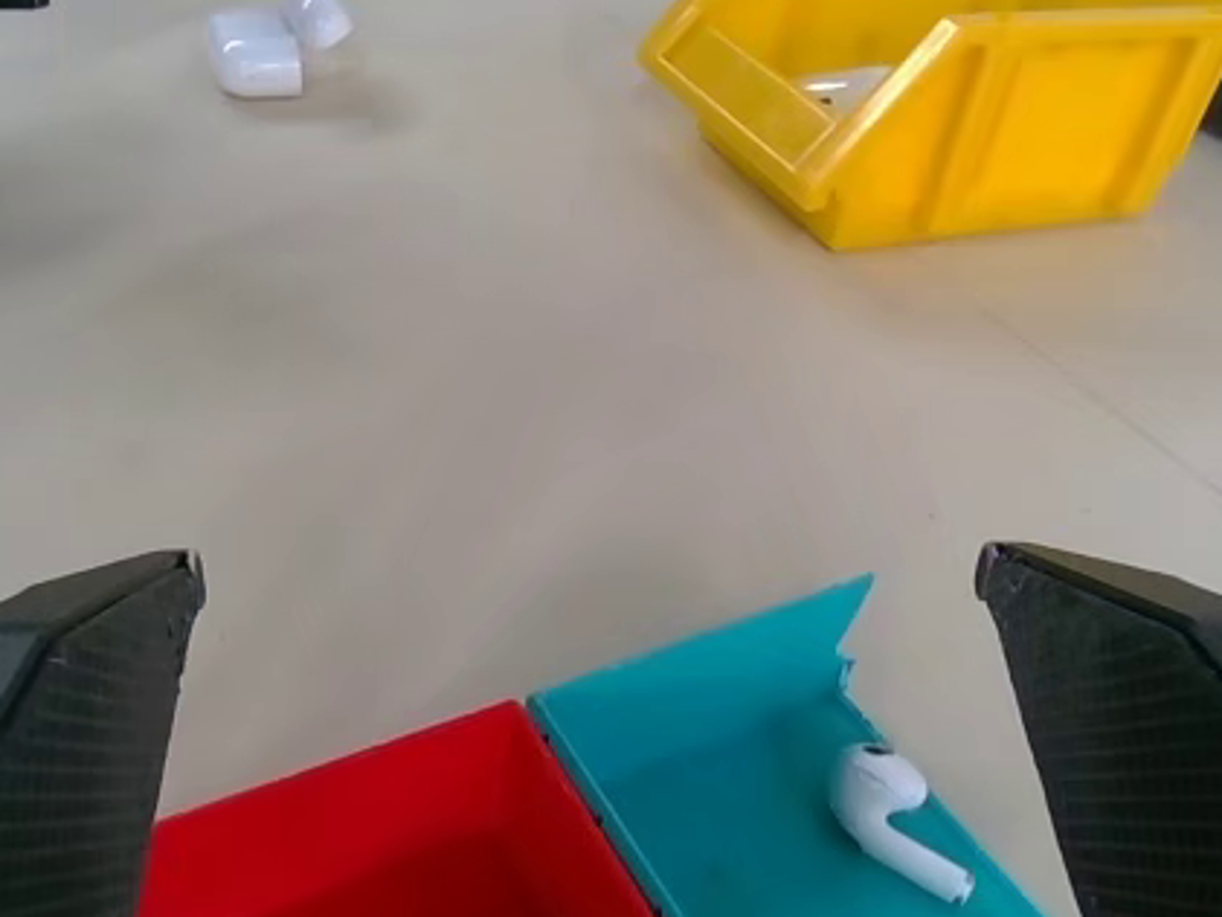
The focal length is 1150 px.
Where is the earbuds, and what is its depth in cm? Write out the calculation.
Pixel: (880, 802)
Endpoints: (842, 754), (965, 901)
Size in pixels = sqrt((965 - 842)**2 + (901 - 754)**2) = 192 px
Physical size ~ 3.2 cm
Distance from the camera = focal length * physical size / size in pixels = 1150 * 3.2 / 192 = 19.2 cm
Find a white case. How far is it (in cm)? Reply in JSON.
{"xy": [274, 39], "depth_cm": 43.0}
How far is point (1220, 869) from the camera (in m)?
0.070
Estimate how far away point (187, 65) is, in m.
0.449
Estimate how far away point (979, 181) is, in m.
0.381
